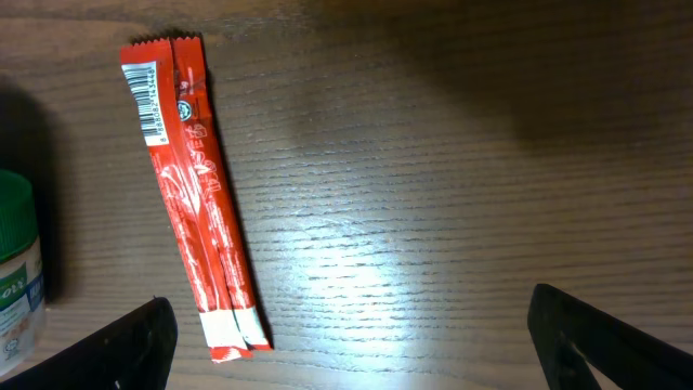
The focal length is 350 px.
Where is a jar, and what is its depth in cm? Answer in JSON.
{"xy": [23, 308], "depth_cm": 15.9}
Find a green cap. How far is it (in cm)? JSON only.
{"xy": [17, 212], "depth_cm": 15.1}
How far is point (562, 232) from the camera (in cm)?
14.7
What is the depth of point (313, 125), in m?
0.144
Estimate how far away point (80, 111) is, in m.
0.154
